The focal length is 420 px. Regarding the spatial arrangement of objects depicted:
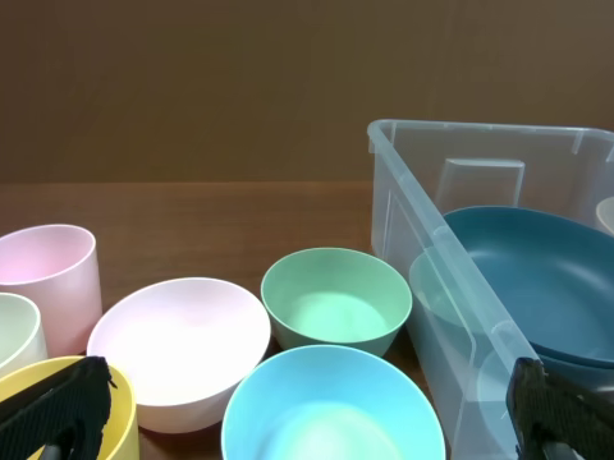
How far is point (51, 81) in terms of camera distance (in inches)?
20.38

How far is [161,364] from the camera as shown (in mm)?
311

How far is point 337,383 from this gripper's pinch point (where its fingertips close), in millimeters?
194

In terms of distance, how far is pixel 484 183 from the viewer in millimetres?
460

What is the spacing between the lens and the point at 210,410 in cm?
24.6

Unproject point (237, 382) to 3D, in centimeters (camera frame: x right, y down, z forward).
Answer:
(-4.1, 9.0, 24.4)

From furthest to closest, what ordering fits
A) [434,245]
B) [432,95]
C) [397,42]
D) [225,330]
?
[432,95]
[397,42]
[225,330]
[434,245]

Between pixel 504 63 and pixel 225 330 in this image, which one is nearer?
pixel 225 330

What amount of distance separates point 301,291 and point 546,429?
0.992 ft

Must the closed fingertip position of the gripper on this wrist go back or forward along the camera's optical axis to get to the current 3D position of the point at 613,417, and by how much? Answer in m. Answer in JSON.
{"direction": "back", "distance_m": 0.030}

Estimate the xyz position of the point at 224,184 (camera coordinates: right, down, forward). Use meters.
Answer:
(-0.119, -0.066, 0.603)

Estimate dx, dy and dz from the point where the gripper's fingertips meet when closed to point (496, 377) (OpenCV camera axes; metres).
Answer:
(0.083, 0.031, 0.084)

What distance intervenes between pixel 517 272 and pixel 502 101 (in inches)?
12.40

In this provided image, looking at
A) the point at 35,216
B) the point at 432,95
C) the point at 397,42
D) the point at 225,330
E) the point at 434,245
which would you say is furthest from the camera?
the point at 432,95

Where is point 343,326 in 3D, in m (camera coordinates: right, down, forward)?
(0.031, 0.083, 0.357)

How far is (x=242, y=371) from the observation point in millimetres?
302

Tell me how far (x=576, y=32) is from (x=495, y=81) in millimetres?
121

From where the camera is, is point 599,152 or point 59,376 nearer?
point 59,376

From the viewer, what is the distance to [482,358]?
0.630 feet

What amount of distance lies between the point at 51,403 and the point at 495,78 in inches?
25.43

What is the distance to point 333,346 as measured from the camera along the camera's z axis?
269 millimetres

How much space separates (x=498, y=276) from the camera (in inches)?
15.85

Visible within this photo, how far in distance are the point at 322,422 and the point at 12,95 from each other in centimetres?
54.3

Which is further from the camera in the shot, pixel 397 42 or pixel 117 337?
pixel 397 42

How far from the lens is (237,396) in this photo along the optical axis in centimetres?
23.7

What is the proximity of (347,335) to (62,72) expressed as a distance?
0.471 m

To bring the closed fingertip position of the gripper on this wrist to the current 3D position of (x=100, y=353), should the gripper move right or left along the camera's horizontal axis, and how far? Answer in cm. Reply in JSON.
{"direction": "left", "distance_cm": 13.6}
